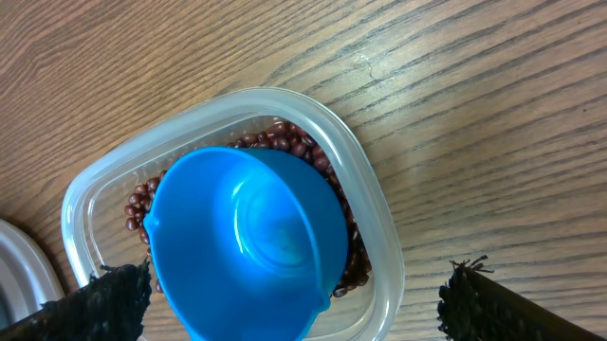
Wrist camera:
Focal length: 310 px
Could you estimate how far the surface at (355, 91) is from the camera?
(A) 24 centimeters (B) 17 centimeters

B

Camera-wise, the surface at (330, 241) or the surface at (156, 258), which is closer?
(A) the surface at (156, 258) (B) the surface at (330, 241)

B

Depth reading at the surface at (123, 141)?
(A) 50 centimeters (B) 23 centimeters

B

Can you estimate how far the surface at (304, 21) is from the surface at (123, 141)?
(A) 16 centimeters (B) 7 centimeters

A

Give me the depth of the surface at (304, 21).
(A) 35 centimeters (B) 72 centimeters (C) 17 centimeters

C

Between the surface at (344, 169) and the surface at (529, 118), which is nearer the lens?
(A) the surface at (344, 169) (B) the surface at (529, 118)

A

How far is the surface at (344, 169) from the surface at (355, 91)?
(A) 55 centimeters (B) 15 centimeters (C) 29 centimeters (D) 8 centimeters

D

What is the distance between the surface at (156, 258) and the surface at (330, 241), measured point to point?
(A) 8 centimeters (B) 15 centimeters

A

